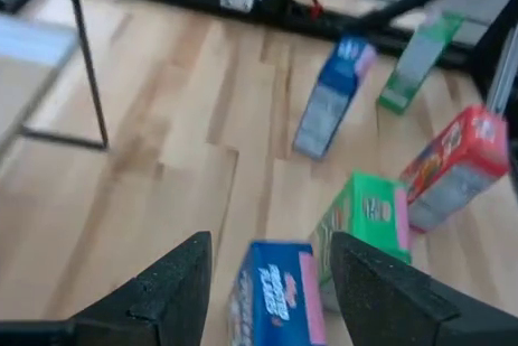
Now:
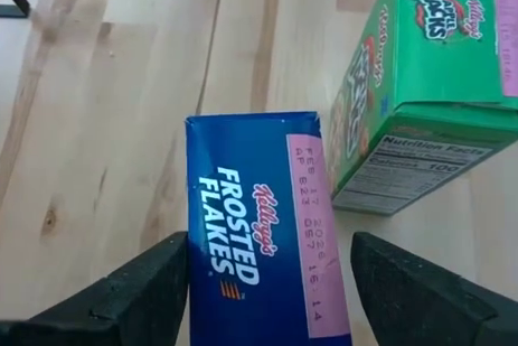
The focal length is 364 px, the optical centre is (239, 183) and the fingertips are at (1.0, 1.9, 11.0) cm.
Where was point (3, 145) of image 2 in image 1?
[81, 233]
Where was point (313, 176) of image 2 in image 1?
[311, 274]
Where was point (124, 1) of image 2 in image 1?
[174, 152]
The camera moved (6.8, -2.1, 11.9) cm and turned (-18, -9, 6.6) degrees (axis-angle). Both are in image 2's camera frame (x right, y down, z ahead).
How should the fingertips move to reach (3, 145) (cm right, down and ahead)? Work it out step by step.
Match in image 1: (81, 233)
Lens distortion: small
Corrected for the turn = (81, 233) rotated by (18, 9, -6.6) degrees = (145, 132)
Shift in x = 145 − 3 = 142 px
Pixels from centre = 145 − 239 = -94 px
Depth = (focal length × move right − pixels from centre × move ahead) ÷ shift = (364 × 6.8 − (-94) × 11.9) ÷ 142 = (2475.2 − (-1118.6)) ÷ 142 = 3593.8 ÷ 142 = 25.3 cm
Right of the camera = (x − centre x) × depth ÷ focal length = (3 − 239) × 25.3 ÷ 364 = -16.4 cm
Down from the camera = (y − centre y) × depth ÷ focal length = (145 − 183) × 25.3 ÷ 364 = -2.6 cm
From the fingertips = (right, down, depth) − fingertips = (-16.4, -2.6, 25.3) − (1.0, 1.9, 11.0) = (-17.4, -4.5, 14.3) cm
If I closed now, would that point be between the fingertips? no
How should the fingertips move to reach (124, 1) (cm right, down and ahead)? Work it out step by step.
Match in image 1: (174, 152)
Lens distortion: small
Corrected for the turn = (174, 152) rotated by (18, 9, -6.6) degrees = (219, 36)
Shift in x = 219 − 124 = 95 px
Pixels from centre = 219 − 239 = -20 px
Depth = (focal length × move right − pixels from centre × move ahead) ÷ shift = (364 × 6.8 − (-20) × 11.9) ÷ 95 = (2475.2 − (-238)) ÷ 95 = 2713.2 ÷ 95 = 28.6 cm
Right of the camera ≈ -9.1 cm
Down from the camera ≈ -14.5 cm
From the fingertips = (right, down, depth) − fingertips = (-9.1, -14.5, 28.6) − (1.0, 1.9, 11.0) = (-10.1, -16.4, 17.6) cm
If I closed now, would that point be between the fingertips? no
